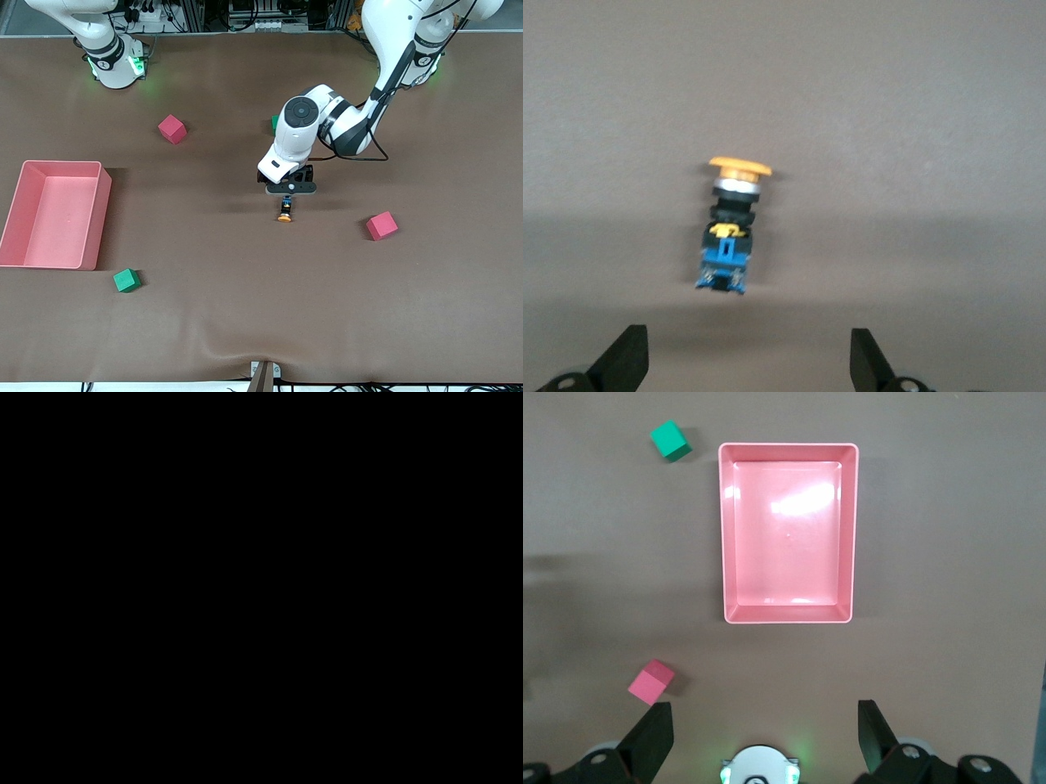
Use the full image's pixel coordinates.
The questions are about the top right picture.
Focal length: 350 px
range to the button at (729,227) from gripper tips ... 6.6 cm.
